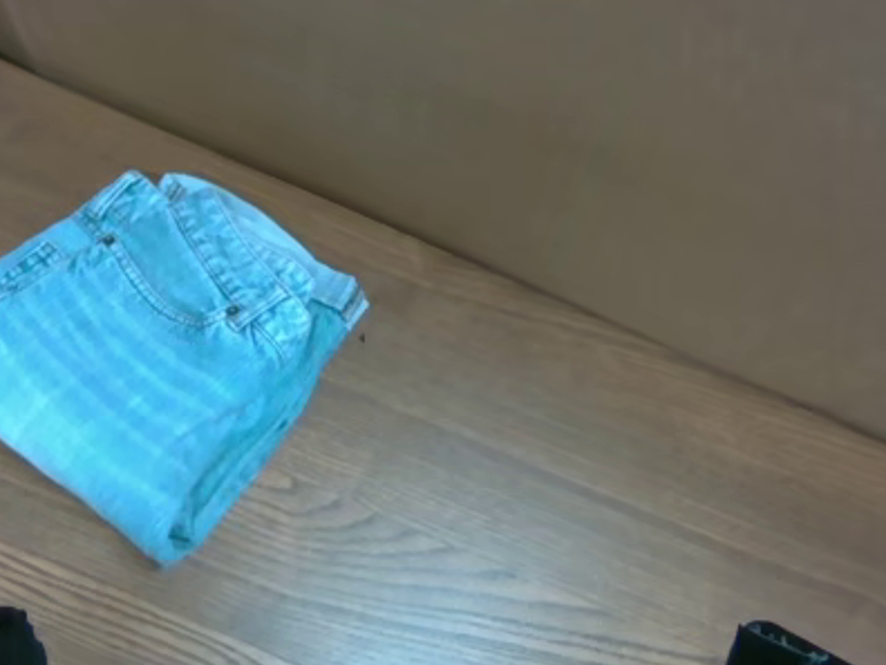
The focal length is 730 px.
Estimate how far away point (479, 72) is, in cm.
47.0
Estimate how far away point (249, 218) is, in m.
0.599
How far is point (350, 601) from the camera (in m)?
0.533
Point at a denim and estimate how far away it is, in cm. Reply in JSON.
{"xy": [137, 348], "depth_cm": 52.4}
